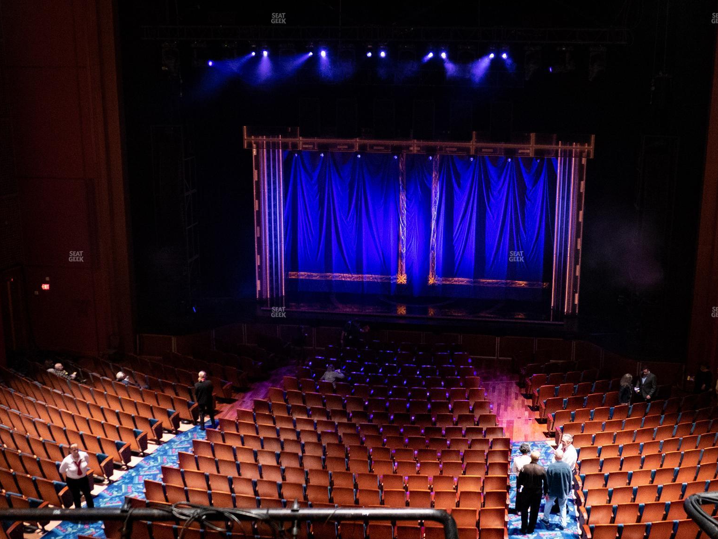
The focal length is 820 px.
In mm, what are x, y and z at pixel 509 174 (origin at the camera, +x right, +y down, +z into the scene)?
(3448, -2174, 18693)

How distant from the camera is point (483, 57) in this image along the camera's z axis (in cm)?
1721

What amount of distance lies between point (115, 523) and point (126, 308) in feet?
29.3

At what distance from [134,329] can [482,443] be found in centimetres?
933

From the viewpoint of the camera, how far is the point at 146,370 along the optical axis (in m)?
15.9

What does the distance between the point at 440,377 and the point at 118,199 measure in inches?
306

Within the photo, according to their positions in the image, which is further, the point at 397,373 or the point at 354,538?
the point at 397,373

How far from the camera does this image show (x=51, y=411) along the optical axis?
13016 millimetres

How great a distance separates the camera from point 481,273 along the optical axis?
19246 millimetres

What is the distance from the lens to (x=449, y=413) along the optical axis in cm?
1292

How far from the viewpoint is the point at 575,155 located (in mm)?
17551

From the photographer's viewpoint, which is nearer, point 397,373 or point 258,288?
point 397,373

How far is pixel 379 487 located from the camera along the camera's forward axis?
9.97m

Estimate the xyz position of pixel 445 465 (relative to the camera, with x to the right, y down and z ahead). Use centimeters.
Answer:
(113, 255, 1068)

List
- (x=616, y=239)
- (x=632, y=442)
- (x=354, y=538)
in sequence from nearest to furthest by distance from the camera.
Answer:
1. (x=354, y=538)
2. (x=632, y=442)
3. (x=616, y=239)

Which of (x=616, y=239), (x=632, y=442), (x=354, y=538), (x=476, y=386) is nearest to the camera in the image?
(x=354, y=538)

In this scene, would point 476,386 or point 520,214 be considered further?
point 520,214

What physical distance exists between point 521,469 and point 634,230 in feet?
26.4

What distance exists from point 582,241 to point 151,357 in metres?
9.68

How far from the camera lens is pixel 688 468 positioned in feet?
34.4

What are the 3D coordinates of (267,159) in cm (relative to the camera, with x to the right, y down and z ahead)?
(-209, -253, 1902)

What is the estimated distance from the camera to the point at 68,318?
18.0 metres

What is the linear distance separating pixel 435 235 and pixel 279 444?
29.0ft
